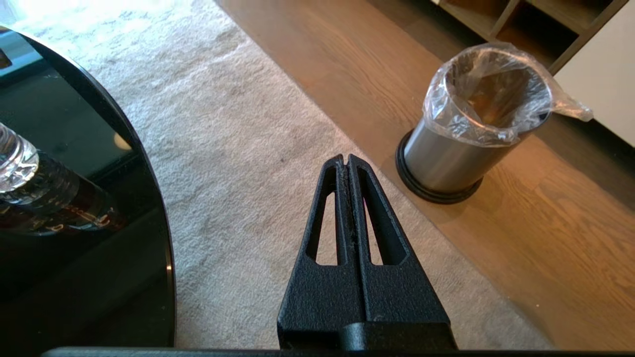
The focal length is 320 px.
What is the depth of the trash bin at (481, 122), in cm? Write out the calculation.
Actual size ≈ 21.6 cm
Edges: (444, 64), (504, 156)
Apparent size = √((504 - 444)² + (156 - 64)²) = 110 px
Distance = focal length × actual size / apparent size = 320 × 21.6 / 110 = 62.8 cm
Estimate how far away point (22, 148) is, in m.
0.334
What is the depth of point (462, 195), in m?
0.815
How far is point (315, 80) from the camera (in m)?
0.991
